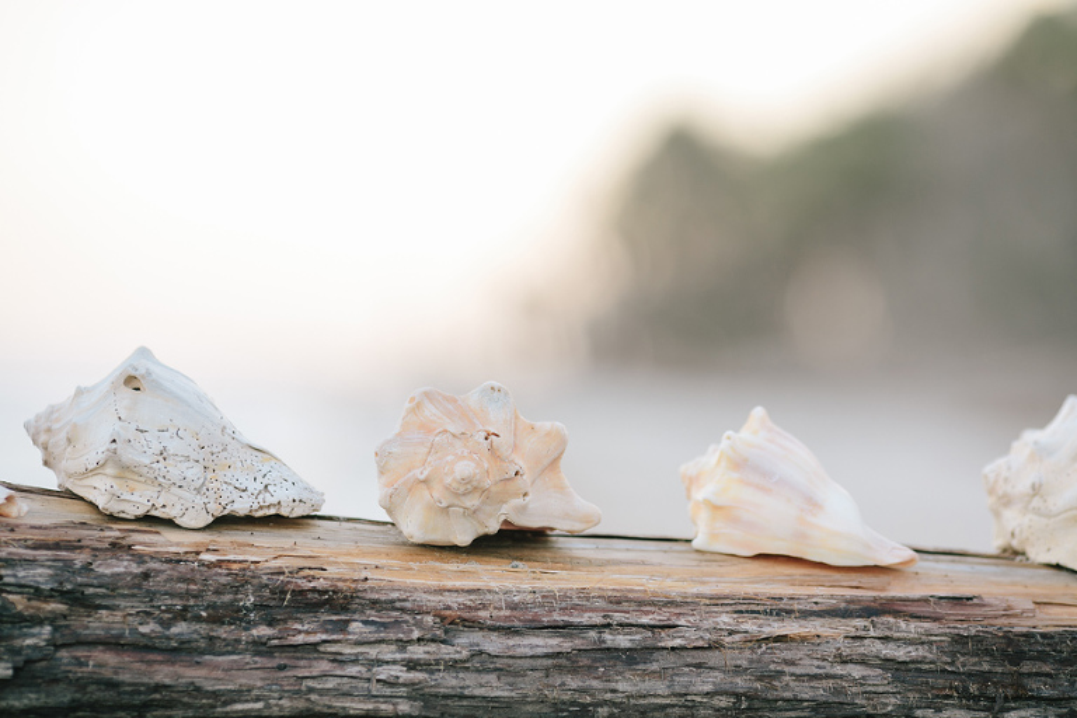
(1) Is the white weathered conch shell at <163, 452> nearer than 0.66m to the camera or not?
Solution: Yes
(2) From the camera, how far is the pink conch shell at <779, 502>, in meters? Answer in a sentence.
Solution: The distance between the lens and the pink conch shell at <779, 502> is 0.409m.
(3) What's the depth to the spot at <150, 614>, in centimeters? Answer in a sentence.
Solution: The estimated depth of the spot at <150, 614> from the camera is 32.5cm.
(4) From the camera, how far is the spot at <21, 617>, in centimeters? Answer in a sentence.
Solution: From where the picture was taken, the spot at <21, 617> is about 31.6cm away.
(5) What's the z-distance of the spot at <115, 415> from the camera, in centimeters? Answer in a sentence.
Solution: The spot at <115, 415> is at a depth of 37.3cm.
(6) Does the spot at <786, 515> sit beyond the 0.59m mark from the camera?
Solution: No
